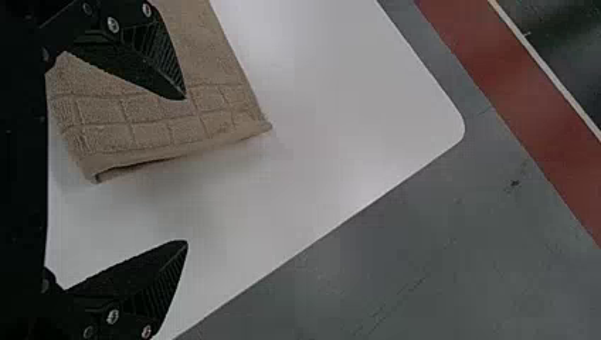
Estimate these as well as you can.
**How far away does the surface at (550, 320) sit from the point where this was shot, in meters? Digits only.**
1.418

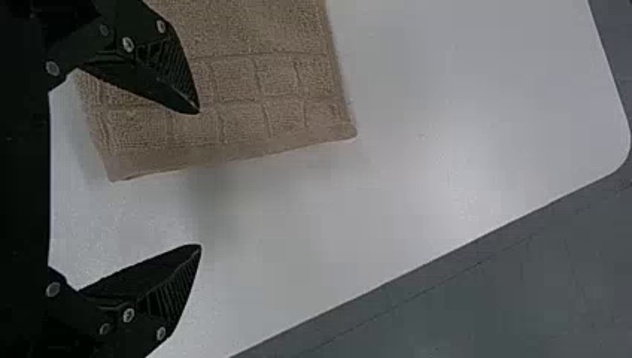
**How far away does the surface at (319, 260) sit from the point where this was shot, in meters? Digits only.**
0.234

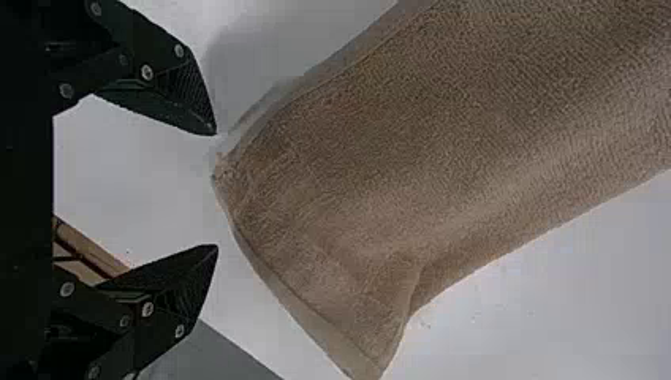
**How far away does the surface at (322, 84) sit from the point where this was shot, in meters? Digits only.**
0.179

